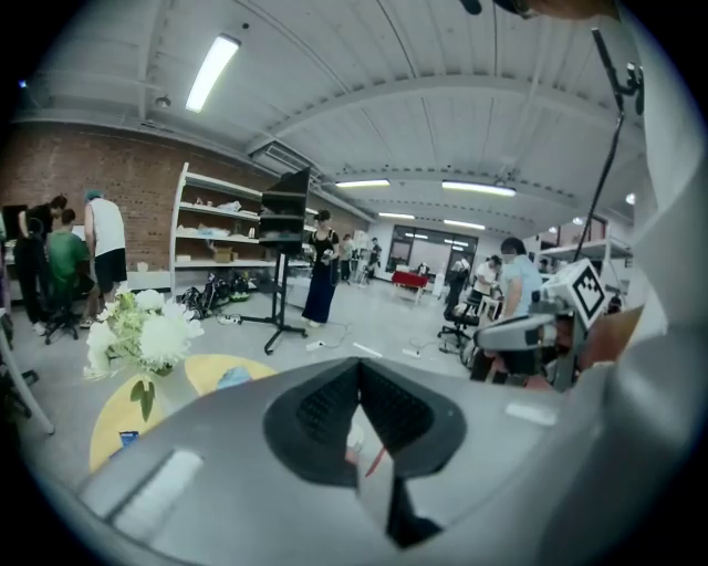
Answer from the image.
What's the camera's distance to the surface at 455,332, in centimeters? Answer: 251.1 centimeters.
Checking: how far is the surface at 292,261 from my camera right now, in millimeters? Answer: 3724 millimeters.
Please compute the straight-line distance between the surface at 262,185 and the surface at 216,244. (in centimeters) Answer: 156.5 centimeters.
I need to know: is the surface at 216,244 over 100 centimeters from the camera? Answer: Yes.
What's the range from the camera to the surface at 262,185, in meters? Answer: 3.022 meters.
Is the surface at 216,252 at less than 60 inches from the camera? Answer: No.
